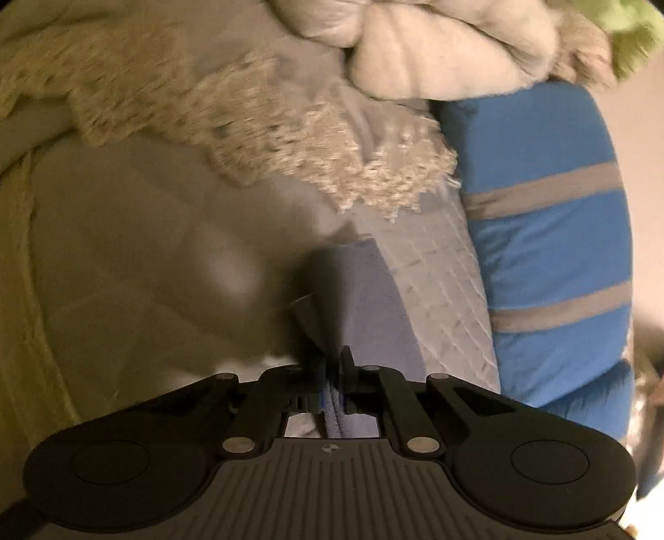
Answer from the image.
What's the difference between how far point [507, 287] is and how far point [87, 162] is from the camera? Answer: 12 in
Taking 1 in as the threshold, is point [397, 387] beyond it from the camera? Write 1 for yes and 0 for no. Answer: 1
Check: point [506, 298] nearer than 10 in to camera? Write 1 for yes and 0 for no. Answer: 0
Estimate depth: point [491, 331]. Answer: 18 in
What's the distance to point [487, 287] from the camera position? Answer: 18 in
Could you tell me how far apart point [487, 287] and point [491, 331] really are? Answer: 3 in
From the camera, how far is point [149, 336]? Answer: 5 in
